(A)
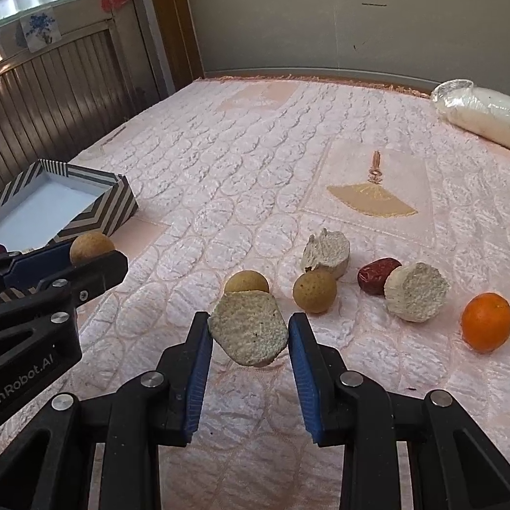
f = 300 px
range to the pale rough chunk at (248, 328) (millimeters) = 110
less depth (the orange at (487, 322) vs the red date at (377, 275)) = orange
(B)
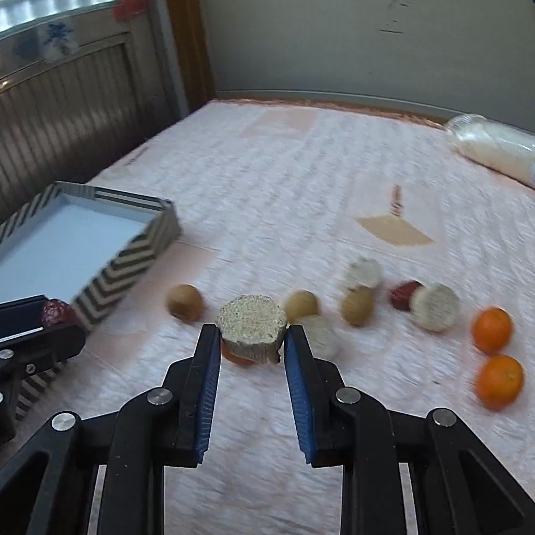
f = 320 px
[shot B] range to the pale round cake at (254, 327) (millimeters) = 115
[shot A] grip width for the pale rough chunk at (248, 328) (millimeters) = 26
